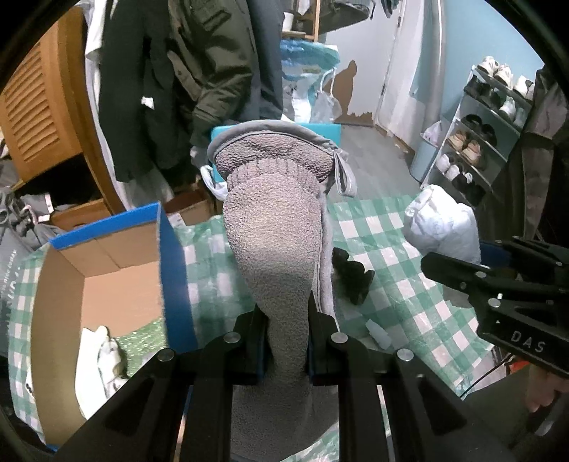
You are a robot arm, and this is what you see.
Q1. Seen from the camera, which is farther off, the point at (x=305, y=229) or the point at (x=177, y=245)?
A1. point at (x=177, y=245)

Q2. Find the distance between the point at (x=223, y=286) and the camera. I need it in mm.
A2. 282

Q3. Where along the depth axis is the point at (x=270, y=258), counting from the camera in mm?
A3. 83

Q4. Next: the point at (x=387, y=227) or the point at (x=320, y=331), which is closer to the camera?
A4. point at (x=320, y=331)

Q5. Checking: how far is the point at (x=237, y=408) from my camera right now in mm?
A5. 75

